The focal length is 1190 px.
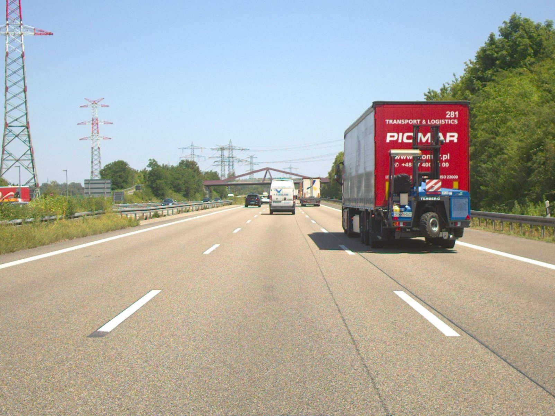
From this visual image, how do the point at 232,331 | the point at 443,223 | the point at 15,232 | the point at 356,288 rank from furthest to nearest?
1. the point at 15,232
2. the point at 443,223
3. the point at 356,288
4. the point at 232,331

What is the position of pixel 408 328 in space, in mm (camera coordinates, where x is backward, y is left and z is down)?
(-13463, -1483, 1360)

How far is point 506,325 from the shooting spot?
13877mm

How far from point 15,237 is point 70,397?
22.3m

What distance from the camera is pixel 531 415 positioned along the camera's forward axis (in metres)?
8.22

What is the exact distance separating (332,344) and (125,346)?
2089mm

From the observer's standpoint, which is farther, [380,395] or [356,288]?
[356,288]

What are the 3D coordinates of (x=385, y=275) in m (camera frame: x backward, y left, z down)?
(-22.29, -2.02, 1.26)

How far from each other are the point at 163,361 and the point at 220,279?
1028 cm

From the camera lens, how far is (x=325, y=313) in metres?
15.2

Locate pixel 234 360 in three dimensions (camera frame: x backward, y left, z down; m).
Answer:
(-10.89, 0.40, 1.38)

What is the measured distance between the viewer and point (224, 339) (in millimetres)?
12381

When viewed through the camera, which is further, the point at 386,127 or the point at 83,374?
the point at 386,127

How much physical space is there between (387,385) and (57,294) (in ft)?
30.7

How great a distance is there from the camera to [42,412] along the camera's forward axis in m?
8.25

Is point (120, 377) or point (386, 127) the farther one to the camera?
point (386, 127)

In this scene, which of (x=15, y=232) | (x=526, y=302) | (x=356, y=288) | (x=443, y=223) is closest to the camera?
(x=526, y=302)

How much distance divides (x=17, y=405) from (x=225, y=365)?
2429mm

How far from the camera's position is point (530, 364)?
10.6 m

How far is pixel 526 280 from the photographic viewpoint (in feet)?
68.6

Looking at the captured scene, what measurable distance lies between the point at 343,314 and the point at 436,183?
15.8 metres

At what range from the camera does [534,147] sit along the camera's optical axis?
58.7m

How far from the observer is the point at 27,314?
1486cm
